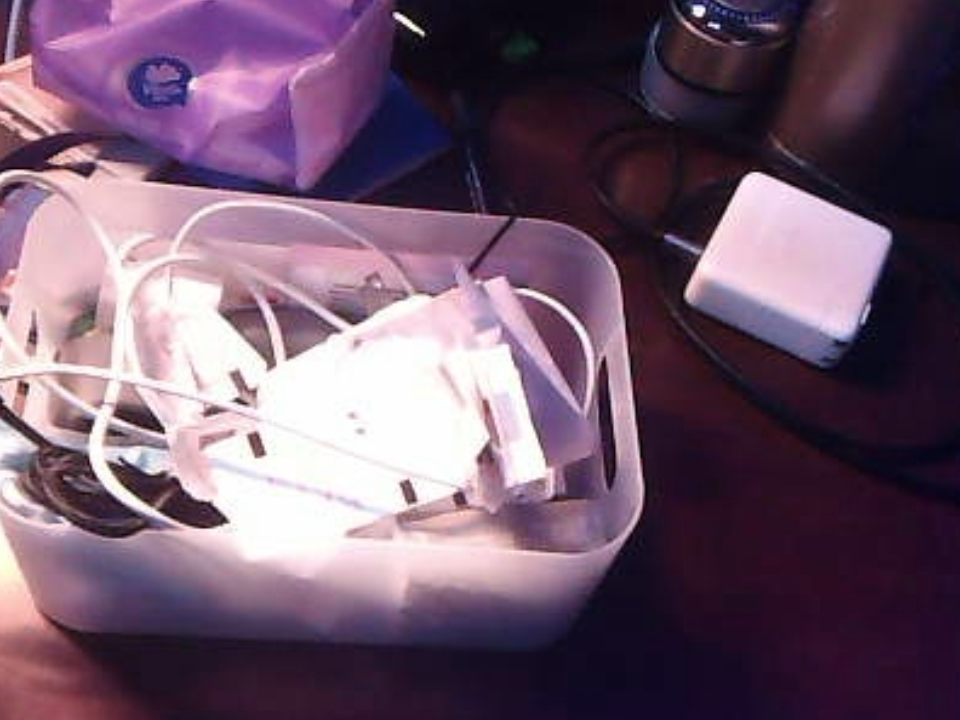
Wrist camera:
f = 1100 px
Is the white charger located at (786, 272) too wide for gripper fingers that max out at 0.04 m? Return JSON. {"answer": true}
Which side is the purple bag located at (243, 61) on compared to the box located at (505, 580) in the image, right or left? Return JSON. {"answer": "left"}
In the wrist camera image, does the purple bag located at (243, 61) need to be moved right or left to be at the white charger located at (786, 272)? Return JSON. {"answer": "right"}
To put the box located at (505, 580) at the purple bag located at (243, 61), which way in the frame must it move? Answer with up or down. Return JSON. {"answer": "up"}
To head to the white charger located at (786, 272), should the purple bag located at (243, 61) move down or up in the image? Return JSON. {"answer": "down"}
